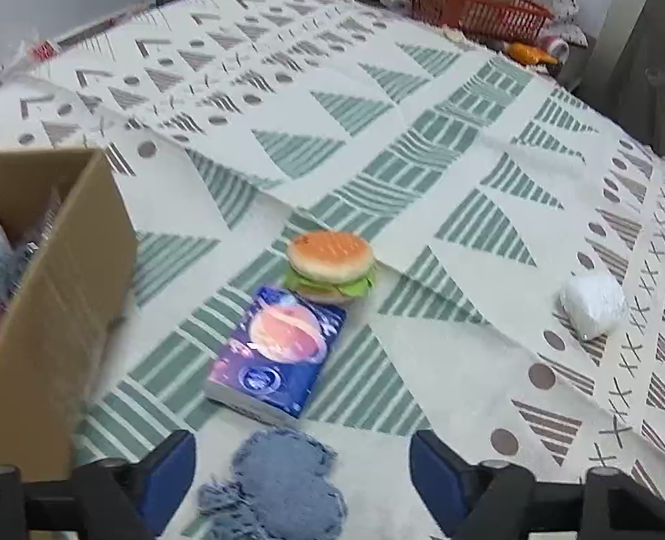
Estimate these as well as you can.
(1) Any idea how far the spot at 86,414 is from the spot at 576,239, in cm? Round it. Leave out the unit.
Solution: 37
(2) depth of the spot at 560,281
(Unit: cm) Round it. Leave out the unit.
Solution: 34
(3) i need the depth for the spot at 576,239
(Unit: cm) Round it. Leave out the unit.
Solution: 37
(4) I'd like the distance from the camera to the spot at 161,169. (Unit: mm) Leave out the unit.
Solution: 362
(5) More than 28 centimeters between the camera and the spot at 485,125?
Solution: Yes
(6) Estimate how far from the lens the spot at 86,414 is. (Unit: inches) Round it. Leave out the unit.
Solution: 9
